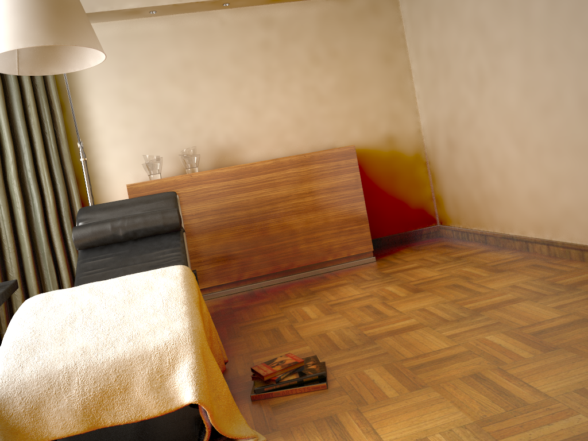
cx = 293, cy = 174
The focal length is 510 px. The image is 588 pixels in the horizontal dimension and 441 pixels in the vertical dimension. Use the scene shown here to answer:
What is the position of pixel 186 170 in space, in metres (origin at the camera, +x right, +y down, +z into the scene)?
(-0.79, -0.03, 3.70)

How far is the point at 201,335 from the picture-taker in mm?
1567

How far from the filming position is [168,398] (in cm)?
144

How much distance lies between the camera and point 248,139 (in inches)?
161

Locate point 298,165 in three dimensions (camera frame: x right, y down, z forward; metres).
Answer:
(0.04, -0.07, 3.73)

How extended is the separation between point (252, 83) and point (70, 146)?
1.48 meters

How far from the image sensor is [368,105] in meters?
4.32

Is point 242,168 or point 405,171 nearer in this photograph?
point 242,168

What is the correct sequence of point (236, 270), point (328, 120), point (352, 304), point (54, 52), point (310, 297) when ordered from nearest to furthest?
point (54, 52), point (352, 304), point (310, 297), point (236, 270), point (328, 120)

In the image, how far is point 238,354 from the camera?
7.69ft

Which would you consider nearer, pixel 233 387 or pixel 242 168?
pixel 233 387

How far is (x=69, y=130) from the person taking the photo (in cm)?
382

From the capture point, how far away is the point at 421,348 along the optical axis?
6.66 feet

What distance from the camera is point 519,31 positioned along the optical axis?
119 inches

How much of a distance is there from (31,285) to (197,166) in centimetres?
133

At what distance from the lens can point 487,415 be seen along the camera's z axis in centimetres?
146

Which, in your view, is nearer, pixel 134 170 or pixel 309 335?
pixel 309 335

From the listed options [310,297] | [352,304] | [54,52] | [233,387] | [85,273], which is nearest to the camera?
[233,387]

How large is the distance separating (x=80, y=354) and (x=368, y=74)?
3.41m

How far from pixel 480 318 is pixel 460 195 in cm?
188

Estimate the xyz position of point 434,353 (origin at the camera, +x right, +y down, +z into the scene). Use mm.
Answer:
(543, 691, 1962)

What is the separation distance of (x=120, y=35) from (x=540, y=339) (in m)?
3.46

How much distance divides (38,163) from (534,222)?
129 inches
